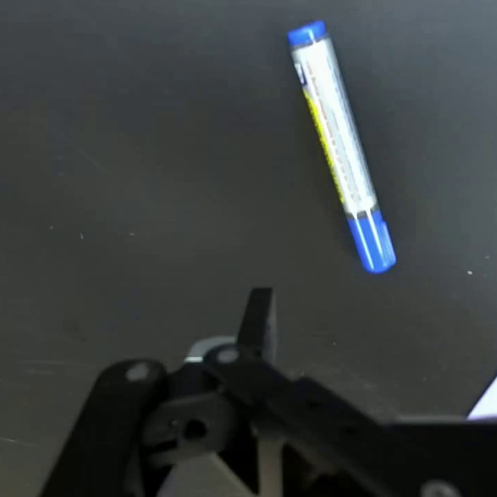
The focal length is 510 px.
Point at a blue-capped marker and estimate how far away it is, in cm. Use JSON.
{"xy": [315, 61], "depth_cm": 22.5}
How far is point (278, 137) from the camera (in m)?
0.26
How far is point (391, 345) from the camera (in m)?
0.33
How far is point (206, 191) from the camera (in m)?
0.28
